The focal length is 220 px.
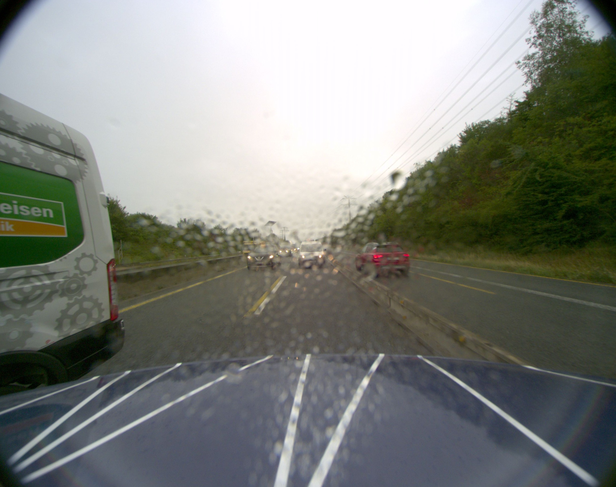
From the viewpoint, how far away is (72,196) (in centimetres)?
196

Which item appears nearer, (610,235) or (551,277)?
(551,277)

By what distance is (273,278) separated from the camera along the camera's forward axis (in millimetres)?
11087

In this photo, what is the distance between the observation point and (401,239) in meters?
30.3

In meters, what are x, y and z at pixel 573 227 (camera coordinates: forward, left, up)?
(10.52, -12.85, 0.91)

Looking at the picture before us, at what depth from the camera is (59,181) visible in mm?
1883

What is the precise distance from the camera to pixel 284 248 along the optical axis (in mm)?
31299

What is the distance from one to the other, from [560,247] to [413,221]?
16.4 m

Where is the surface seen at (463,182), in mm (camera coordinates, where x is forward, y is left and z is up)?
(24333, -17398, 7133)

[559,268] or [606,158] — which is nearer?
[559,268]

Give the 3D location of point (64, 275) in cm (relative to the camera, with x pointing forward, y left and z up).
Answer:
(183, 207, -25)

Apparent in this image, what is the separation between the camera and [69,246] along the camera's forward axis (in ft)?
6.16

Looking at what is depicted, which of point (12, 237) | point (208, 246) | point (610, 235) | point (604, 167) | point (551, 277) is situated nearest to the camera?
point (12, 237)

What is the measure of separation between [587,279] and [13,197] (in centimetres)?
1334

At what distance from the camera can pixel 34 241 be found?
5.42 feet

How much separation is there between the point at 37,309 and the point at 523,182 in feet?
55.1

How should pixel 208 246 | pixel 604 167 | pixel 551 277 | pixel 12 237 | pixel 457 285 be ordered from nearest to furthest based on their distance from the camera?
1. pixel 12 237
2. pixel 457 285
3. pixel 551 277
4. pixel 604 167
5. pixel 208 246

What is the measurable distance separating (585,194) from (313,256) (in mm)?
14844

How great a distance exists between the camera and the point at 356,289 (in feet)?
23.7

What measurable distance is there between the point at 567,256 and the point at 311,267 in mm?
13367

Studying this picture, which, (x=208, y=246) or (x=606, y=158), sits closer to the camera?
(x=606, y=158)

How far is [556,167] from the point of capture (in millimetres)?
11117

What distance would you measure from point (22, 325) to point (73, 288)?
398mm
